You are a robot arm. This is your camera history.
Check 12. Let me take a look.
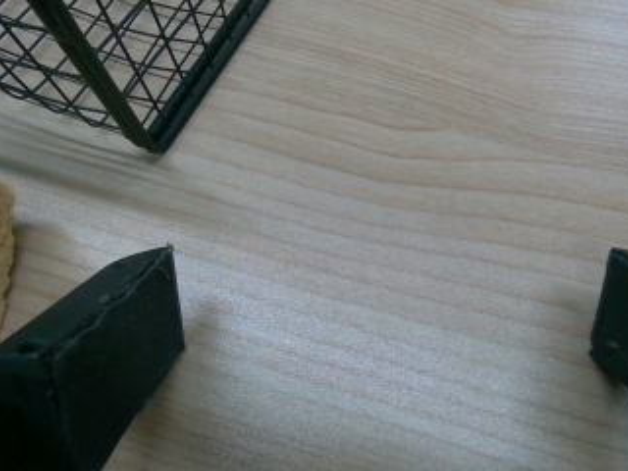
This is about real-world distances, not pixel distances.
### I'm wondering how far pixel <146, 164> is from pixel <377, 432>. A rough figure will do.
Roughly 9 cm.

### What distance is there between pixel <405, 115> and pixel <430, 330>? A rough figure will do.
Somewhere around 6 cm.

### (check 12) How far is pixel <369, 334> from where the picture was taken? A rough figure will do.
It's 10 cm away.

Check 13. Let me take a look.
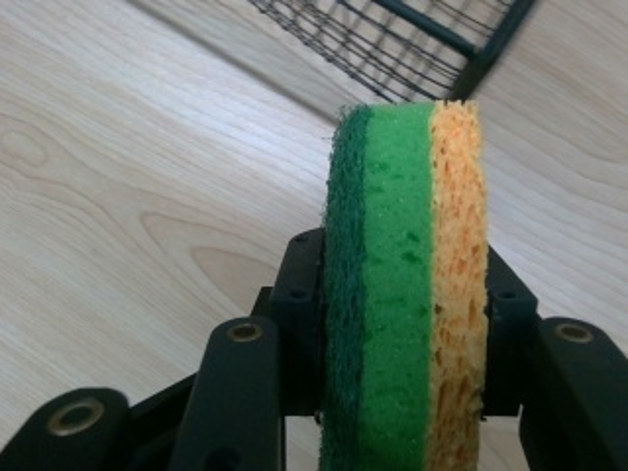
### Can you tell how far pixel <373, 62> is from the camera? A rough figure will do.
It's 19 cm away.

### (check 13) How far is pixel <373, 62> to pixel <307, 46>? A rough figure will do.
Estimated: 3 cm.

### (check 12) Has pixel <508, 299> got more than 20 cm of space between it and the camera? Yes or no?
No

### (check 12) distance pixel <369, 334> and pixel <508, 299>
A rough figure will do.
It's about 3 cm.

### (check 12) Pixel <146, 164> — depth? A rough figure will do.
Looks like 12 cm.

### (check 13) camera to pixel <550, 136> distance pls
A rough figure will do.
18 cm or so.

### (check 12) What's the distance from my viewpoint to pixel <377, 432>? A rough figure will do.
The depth is 9 cm.

